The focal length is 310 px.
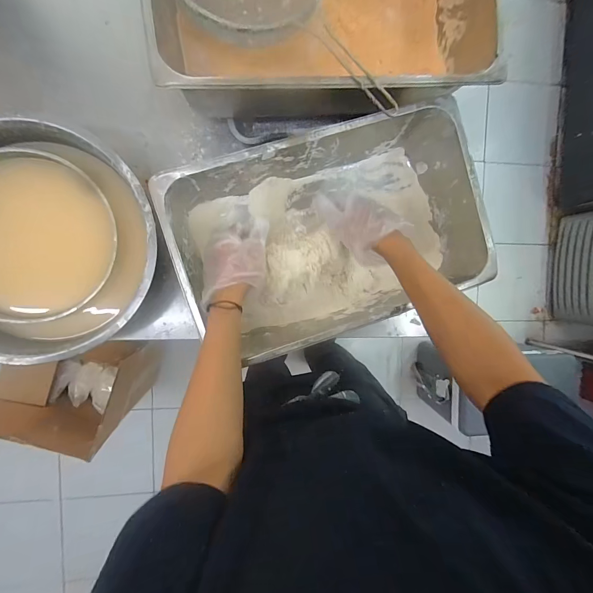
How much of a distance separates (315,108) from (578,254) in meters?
1.658

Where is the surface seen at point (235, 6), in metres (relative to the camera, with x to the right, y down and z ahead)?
(-0.095, -0.451, 0.489)

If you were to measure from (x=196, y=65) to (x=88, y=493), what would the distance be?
184.9 cm

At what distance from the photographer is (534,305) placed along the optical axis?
1739 millimetres

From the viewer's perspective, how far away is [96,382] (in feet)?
3.734

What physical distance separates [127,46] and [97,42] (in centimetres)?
5.5

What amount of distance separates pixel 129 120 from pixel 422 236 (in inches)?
25.37

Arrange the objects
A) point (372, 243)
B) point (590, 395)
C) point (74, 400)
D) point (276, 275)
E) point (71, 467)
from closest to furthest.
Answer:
point (372, 243)
point (276, 275)
point (74, 400)
point (71, 467)
point (590, 395)

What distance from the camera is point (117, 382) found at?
0.935 m

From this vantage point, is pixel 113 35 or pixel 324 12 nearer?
pixel 324 12

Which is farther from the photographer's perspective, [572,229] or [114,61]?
[572,229]

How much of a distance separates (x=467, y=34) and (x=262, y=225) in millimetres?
476

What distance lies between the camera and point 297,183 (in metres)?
0.634

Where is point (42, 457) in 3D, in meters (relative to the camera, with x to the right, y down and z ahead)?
(-1.383, 0.877, 1.709)

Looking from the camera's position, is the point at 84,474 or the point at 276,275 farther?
the point at 84,474

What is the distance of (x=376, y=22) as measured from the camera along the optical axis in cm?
58.1

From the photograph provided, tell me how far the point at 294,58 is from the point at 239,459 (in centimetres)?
64.3

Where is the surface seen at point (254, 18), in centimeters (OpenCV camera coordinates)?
(-6.6, -43.6, 49.2)

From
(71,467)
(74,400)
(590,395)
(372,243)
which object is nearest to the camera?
(372,243)

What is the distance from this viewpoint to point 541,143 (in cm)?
162.7

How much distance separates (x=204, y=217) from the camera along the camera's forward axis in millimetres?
616

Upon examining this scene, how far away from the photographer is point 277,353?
1.706 ft

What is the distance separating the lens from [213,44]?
54.1 centimetres
